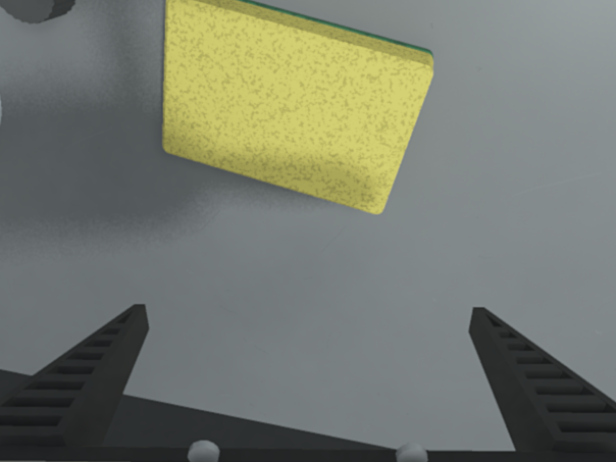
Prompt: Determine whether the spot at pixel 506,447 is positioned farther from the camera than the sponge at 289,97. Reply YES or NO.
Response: YES

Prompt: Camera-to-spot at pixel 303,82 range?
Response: 7.9 inches

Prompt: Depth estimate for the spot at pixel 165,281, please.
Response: 12.9 inches

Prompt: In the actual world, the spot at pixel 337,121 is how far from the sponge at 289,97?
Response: 0.9 inches

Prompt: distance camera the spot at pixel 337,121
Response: 8.2 inches

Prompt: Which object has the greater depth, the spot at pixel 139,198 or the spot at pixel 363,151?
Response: the spot at pixel 139,198

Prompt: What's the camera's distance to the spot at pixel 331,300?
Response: 12.0 inches

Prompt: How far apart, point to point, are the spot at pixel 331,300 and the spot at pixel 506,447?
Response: 7.0 inches

